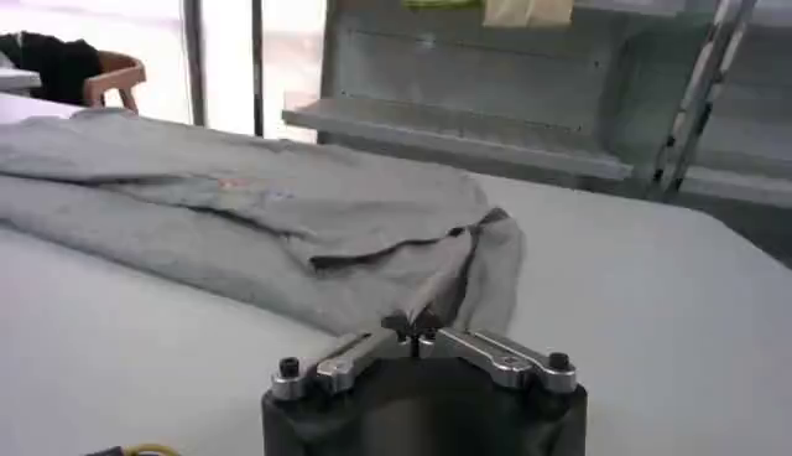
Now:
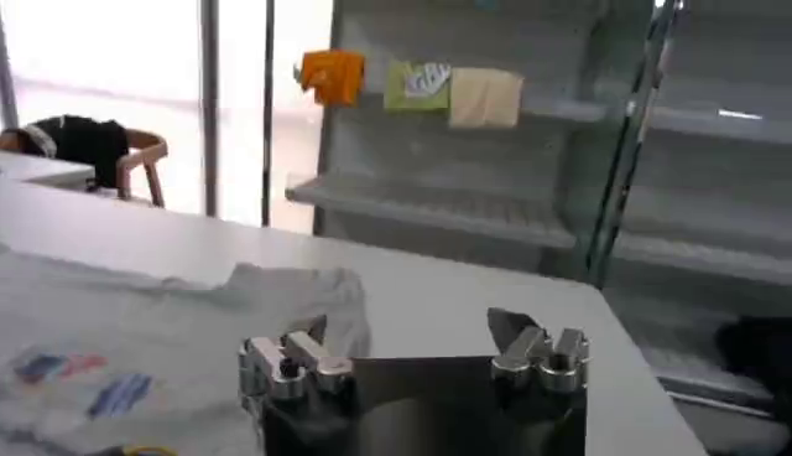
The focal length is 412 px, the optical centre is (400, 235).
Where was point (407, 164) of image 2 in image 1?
[424, 86]
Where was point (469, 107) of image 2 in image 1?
[509, 1]
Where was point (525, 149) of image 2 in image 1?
[565, 67]
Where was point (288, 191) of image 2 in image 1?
[286, 112]
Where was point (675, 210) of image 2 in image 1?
[742, 139]
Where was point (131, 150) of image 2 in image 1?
[103, 71]
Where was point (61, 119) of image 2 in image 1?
[18, 36]
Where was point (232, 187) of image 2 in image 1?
[222, 119]
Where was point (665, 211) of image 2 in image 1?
[729, 140]
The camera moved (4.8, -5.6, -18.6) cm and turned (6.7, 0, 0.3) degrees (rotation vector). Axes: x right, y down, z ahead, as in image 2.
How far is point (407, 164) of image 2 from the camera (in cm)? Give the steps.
Match in image 1: (424, 86)
Lens distortion: small
With the camera's turn undone = (424, 86) rotated by (-6.7, 0, -0.3) degrees = (423, 138)
Parallax in y = 138 − 164 = -26 px
Pixels from centre = 138 − 235 = -97 px
Depth = (focal length × move down − pixels from centre × move ahead) / parallax = (412 × (-5.6) − (-97) × (-18.6)) / (-26) = (-2307.2 − 1804.2) / (-26) = -4111.4 / (-26) = 158.1 cm
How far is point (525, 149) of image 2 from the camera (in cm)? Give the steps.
Match in image 1: (565, 67)
Lens distortion: small
With the camera's turn undone = (565, 67) rotated by (-6.7, 0, -0.3) degrees = (558, 120)
Parallax in x = 558 − 525 = 33 px
Pixels from centre = 558 − 400 = 158 px
Depth = (focal length × move right − pixels from centre × move ahead) / parallax = (412 × 4.8 − 158 × (-18.6)) / 33 = (1977.6 − (-2938.8)) / 33 = 4916.4 / 33 = 149.0 cm
